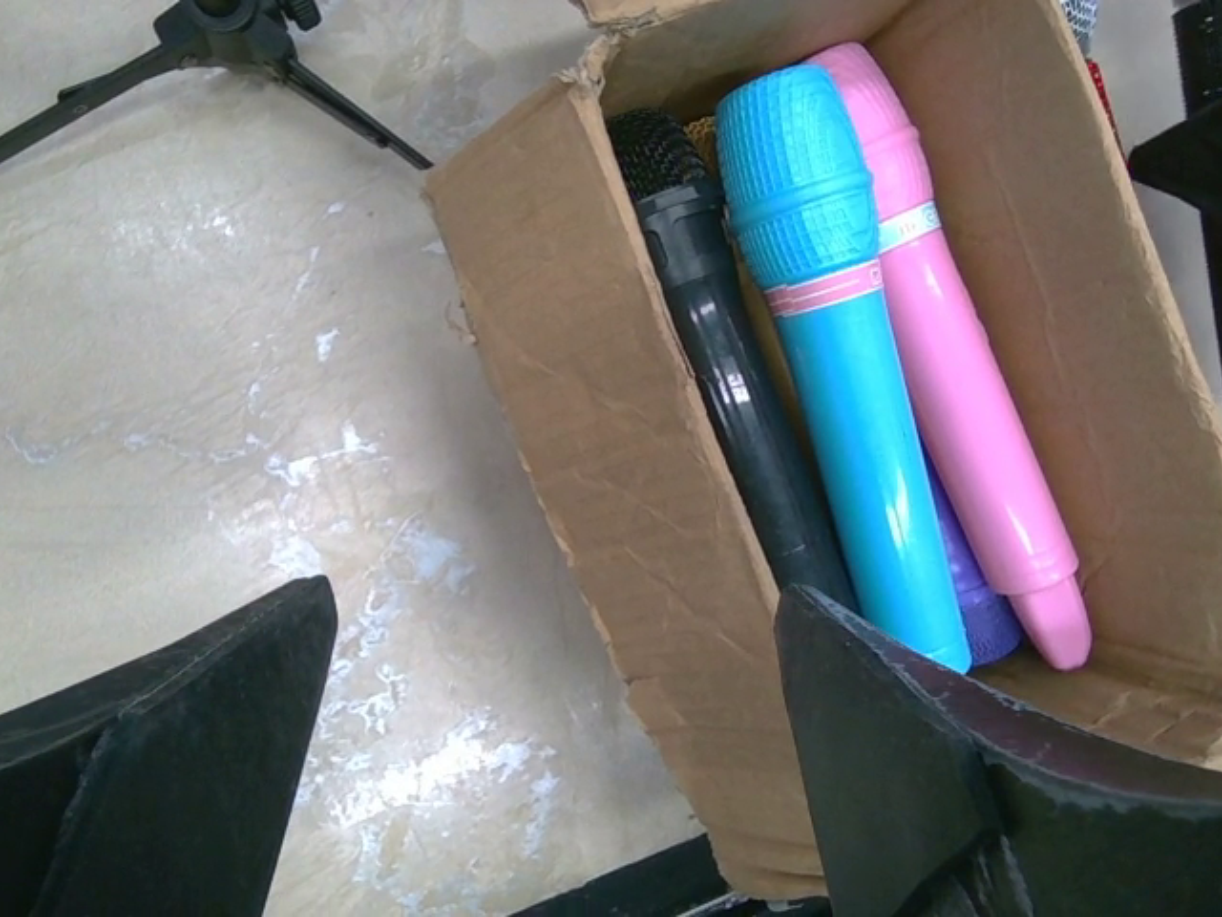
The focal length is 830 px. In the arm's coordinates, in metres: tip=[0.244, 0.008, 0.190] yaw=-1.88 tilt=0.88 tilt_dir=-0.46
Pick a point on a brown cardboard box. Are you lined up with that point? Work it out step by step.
Brown cardboard box: pixel (980, 58)
Where the gripper would land if lowered vertically: (487, 536)
Gap right in the image ≈ 0.141 m
Gap up in the image ≈ 0.154 m
Image right, in the arm's axes = (cos(yaw), sin(yaw)) = (cos(-1.88), sin(-1.88)) = (-0.304, -0.953)
Image up, in the arm's axes = (-sin(yaw), cos(yaw)) = (0.953, -0.304)
Move = gap right × image right + gap up × image up = 0.141 × (-0.304, -0.953) + 0.154 × (0.953, -0.304) = (0.104, -0.181) m
New position = tip + move = (0.244, 0.008) + (0.104, -0.181) = (0.348, -0.173) m
Length of the move = √(0.104² + (-0.181)²) = 0.209 m
Lined up (within 0.02 m)? 0.209 ≥ 0.02, so no
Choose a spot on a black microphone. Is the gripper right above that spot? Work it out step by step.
Black microphone: pixel (676, 195)
Where the gripper would land if lowered vertically: (487, 536)
Gap right in the image ≈ 0.051 m
Gap up in the image ≈ 0.111 m
Image right, in the arm's axes = (cos(yaw), sin(yaw)) = (cos(-1.88), sin(-1.88)) = (-0.304, -0.953)
Image up, in the arm's axes = (-sin(yaw), cos(yaw)) = (0.953, -0.304)
Move = gap right × image right + gap up × image up = 0.051 × (-0.304, -0.953) + 0.111 × (0.953, -0.304) = (0.090, -0.082) m
New position = tip + move = (0.244, 0.008) + (0.090, -0.082) = (0.334, -0.074) m
Length of the move = √(0.090² + (-0.082)²) = 0.122 m
Lined up (within 0.02 m)? 0.122 ≥ 0.02, so no
